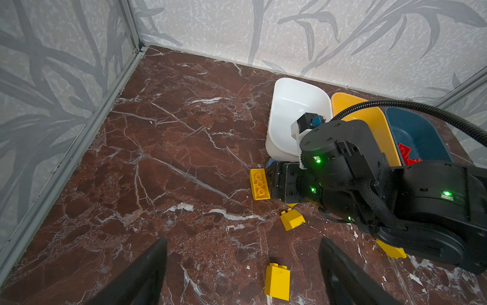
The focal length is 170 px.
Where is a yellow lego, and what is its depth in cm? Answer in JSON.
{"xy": [278, 274], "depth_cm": 28.2}
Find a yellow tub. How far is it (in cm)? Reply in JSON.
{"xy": [372, 116], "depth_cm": 51.5}
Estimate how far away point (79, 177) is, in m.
0.327
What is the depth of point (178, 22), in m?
0.539
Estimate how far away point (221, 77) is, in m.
0.542
